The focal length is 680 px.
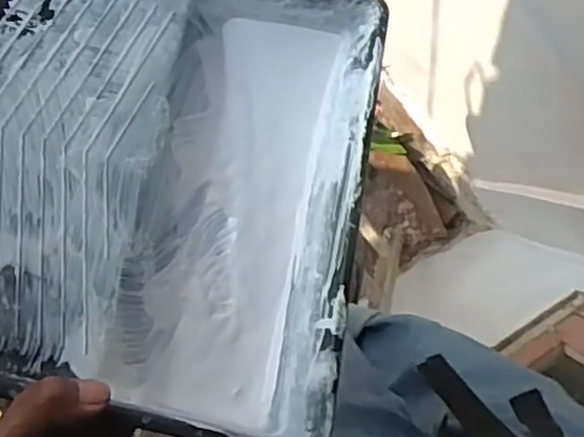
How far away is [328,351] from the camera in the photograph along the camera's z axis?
14.43 inches

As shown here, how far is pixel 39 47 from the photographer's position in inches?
15.23

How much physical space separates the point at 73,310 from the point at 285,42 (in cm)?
23.6

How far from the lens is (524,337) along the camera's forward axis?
54.86 inches

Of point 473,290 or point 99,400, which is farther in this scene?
point 473,290

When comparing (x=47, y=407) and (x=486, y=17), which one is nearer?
(x=47, y=407)

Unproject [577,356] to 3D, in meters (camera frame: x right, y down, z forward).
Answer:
(0.465, 0.227, 1.254)

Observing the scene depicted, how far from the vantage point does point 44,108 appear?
15.02 inches

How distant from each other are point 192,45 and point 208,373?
20.8 cm

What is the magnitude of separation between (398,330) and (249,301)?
0.538m

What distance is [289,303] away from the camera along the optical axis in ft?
1.421

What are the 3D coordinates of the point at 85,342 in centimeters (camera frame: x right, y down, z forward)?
(-11.4, 6.8, 36.6)

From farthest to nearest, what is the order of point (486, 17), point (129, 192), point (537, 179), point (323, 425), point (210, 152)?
1. point (537, 179)
2. point (486, 17)
3. point (210, 152)
4. point (129, 192)
5. point (323, 425)

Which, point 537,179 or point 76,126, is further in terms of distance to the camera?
point 537,179

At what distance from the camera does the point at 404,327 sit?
0.927m

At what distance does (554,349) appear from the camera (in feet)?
4.290

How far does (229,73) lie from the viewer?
1.509 ft

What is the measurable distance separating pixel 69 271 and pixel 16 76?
12.0cm

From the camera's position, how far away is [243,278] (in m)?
0.438

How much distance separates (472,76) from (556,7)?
0.439 meters

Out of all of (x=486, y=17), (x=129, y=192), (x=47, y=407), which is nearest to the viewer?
(x=47, y=407)

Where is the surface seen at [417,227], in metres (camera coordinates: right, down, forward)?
(0.349, 0.021, 2.060)

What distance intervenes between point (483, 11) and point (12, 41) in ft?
3.059
